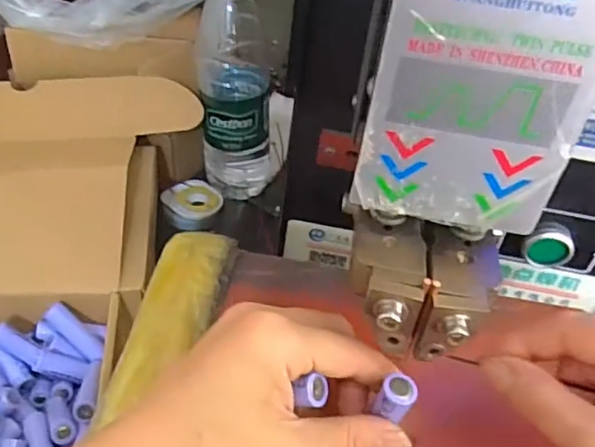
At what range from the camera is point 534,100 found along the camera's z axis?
187mm

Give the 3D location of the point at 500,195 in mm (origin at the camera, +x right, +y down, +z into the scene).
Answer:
(72, -10, 212)

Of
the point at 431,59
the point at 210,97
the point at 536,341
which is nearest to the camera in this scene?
the point at 431,59

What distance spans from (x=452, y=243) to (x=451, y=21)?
3.89 inches

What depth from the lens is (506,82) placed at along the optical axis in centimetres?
18.4

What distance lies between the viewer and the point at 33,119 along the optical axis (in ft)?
1.74

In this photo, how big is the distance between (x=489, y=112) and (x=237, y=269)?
0.20 meters

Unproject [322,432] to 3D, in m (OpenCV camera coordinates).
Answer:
(0.010, 0.083, 0.238)

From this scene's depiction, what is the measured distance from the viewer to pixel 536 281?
15.98 inches

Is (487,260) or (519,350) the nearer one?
(487,260)

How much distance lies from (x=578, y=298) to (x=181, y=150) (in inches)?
14.04

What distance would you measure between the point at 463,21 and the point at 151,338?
21.9cm

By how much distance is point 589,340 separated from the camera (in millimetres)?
240

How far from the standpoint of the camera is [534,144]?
0.20m

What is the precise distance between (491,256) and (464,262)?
0.01m

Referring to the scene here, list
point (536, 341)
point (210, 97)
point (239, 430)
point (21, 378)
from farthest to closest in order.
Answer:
point (210, 97), point (21, 378), point (536, 341), point (239, 430)

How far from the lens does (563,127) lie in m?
0.19

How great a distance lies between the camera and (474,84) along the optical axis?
18.6cm

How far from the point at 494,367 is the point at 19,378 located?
290 millimetres

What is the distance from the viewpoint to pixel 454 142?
20.0 cm

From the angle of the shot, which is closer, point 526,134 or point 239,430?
point 526,134

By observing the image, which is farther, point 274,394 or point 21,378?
point 21,378

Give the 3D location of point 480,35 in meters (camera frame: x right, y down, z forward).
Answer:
(0.054, -0.056, 0.175)
